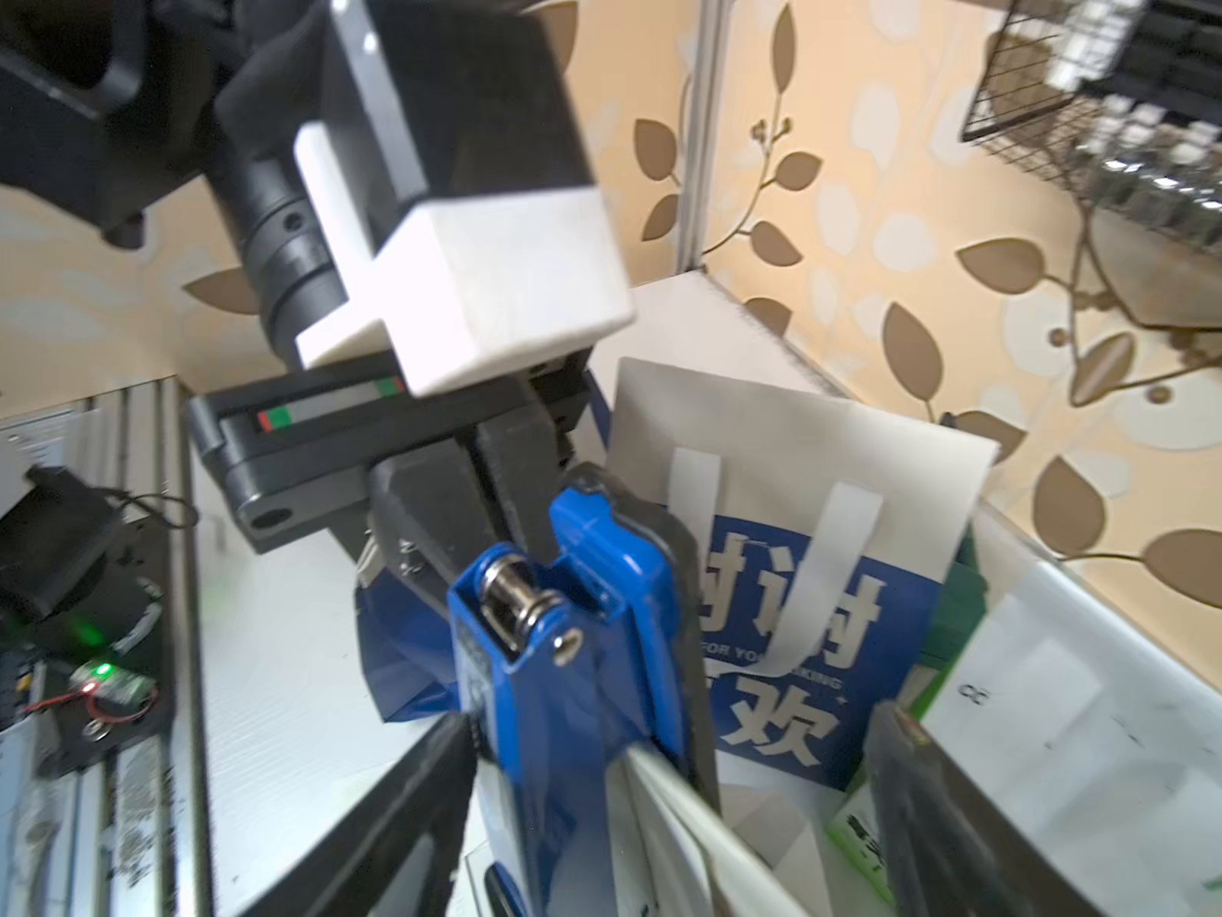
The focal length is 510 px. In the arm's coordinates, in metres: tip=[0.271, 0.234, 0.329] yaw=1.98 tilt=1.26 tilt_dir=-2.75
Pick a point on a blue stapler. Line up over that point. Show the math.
Blue stapler: pixel (550, 674)
Spot straight below the gripper: (665, 741)
Gap right in the image ≈ -0.019 m
Gap up in the image ≈ 0.002 m
Image right, in the arm's axes = (cos(yaw), sin(yaw)) = (cos(1.98), sin(1.98)) = (-0.398, 0.917)
Image up, in the arm's axes = (-sin(yaw), cos(yaw)) = (-0.917, -0.398)
Move = gap right · image right + gap up · image up = -0.019 · (-0.398, 0.917) + 0.002 · (-0.917, -0.398) = (0.006, -0.018) m
Goal = tip + move = (0.271, 0.234) + (0.006, -0.018) = (0.277, 0.216) m
Length of the move = √(0.006² + (-0.018)²) = 0.019 m
Lined up to begin with (within 0.02 m)? 0.019 < 0.02, so yes
